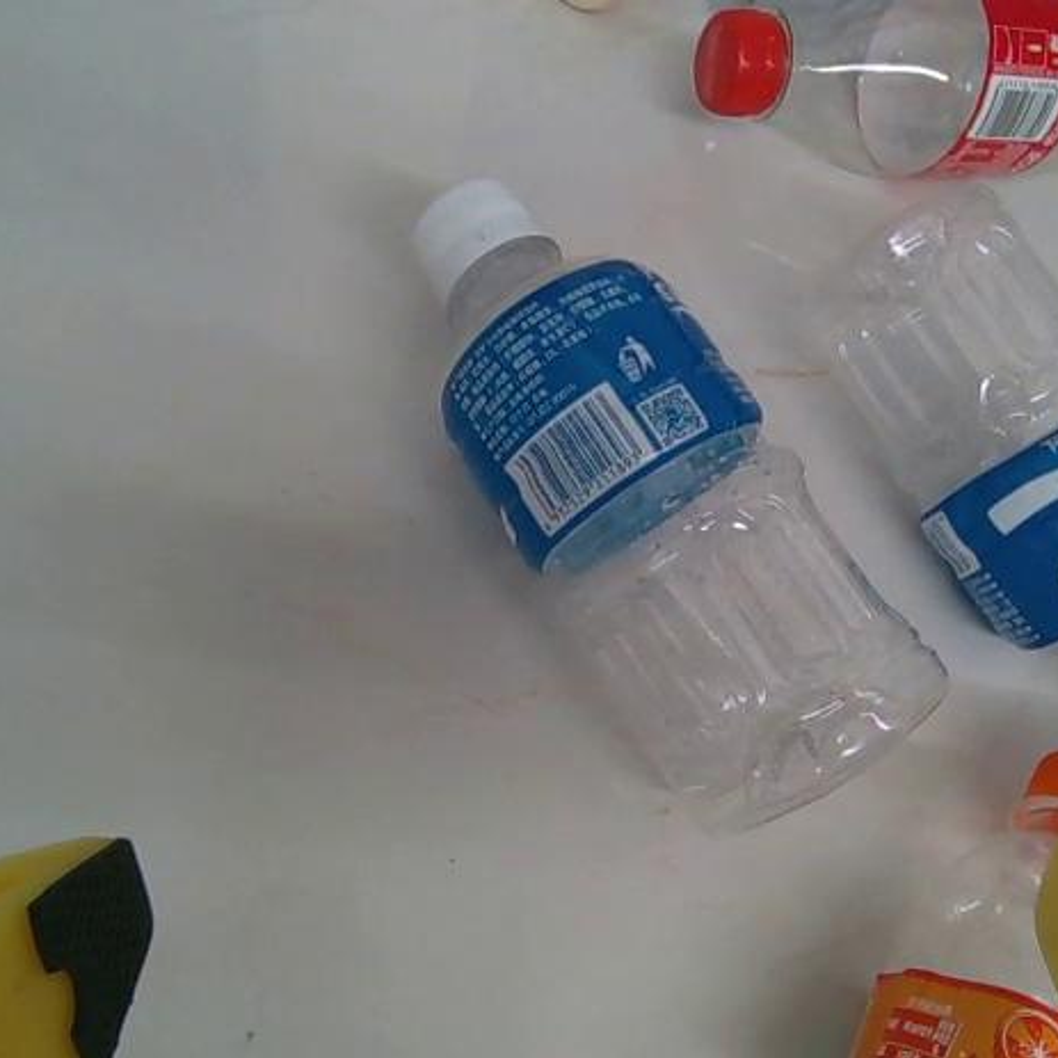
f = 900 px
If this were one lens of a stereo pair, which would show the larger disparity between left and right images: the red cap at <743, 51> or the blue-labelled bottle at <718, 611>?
the blue-labelled bottle
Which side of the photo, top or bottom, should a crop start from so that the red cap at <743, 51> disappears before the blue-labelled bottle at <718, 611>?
top
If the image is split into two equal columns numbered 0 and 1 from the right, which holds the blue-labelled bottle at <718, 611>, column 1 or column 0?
column 0
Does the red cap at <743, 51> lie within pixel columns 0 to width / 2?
no
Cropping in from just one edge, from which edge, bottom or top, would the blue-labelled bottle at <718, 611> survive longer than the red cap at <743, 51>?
top
